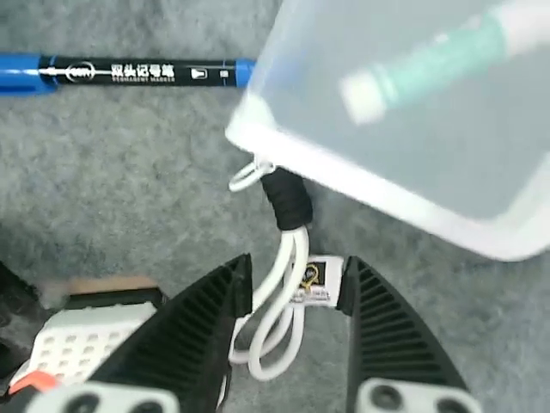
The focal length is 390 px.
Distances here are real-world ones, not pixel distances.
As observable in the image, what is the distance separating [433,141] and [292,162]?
6.5 centimetres

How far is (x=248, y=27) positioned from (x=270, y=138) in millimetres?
46

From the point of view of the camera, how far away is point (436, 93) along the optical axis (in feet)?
0.558

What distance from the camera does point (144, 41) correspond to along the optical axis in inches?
6.37

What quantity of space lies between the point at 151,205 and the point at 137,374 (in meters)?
0.114

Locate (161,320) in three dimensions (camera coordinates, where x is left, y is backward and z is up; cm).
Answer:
(3.1, -9.7, -2.8)

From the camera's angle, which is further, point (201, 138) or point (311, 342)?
point (311, 342)

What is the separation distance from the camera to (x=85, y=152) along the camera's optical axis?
0.580ft

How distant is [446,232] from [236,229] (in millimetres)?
104

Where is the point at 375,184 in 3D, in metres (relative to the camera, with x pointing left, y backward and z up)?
(-0.044, -0.184, 0.011)

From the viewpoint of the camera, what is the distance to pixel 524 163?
0.595ft

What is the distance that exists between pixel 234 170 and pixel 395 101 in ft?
0.259

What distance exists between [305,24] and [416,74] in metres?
0.052

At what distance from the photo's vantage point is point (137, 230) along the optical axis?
0.622 feet

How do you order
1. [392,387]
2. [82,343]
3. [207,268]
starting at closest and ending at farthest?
1. [392,387]
2. [82,343]
3. [207,268]

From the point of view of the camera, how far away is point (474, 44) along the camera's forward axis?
0.537 ft

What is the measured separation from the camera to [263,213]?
0.619 ft

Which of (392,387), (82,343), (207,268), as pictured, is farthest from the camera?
(207,268)

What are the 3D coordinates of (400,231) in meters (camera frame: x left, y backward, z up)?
(-0.058, -0.193, -0.012)

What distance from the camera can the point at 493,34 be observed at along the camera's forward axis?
162 millimetres

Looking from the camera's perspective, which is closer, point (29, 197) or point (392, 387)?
point (392, 387)

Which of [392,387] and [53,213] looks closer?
[392,387]

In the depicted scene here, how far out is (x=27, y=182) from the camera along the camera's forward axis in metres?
0.181
